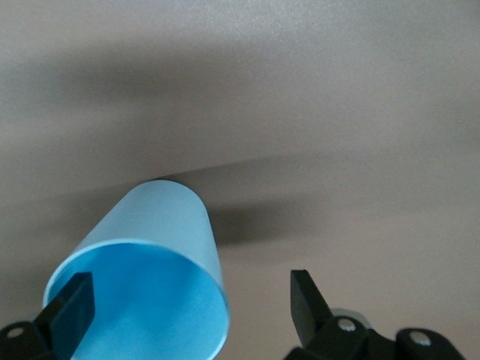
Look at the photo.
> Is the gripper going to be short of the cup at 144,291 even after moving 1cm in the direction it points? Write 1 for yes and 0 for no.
1
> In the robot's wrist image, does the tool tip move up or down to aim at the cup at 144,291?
Down
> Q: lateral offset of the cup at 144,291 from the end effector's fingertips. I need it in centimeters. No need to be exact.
Left by 3cm
